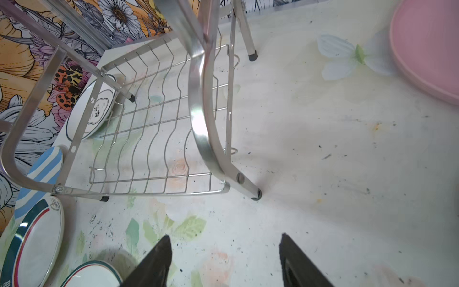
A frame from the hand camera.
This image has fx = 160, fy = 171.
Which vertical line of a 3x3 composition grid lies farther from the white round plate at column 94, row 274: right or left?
Right.

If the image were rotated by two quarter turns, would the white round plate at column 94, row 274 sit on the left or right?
Right.

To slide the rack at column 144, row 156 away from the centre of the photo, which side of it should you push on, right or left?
Right.

